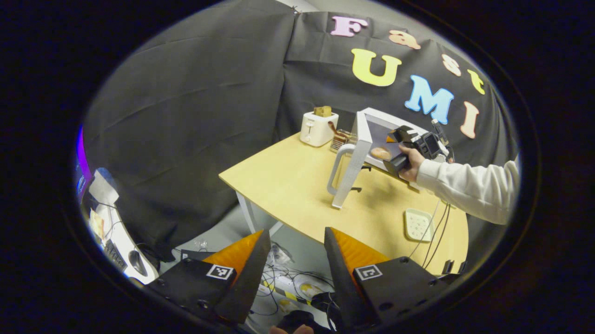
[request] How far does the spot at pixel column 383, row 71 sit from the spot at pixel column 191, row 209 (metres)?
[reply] 1.645m.
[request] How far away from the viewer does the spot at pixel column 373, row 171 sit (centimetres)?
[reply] 63.3cm.
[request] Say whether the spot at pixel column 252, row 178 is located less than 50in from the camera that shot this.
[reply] Yes.
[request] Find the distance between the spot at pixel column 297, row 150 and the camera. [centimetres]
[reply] 71.0cm.
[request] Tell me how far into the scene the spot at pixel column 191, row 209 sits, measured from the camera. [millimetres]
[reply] 737mm.
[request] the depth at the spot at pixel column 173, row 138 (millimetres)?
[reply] 505mm.
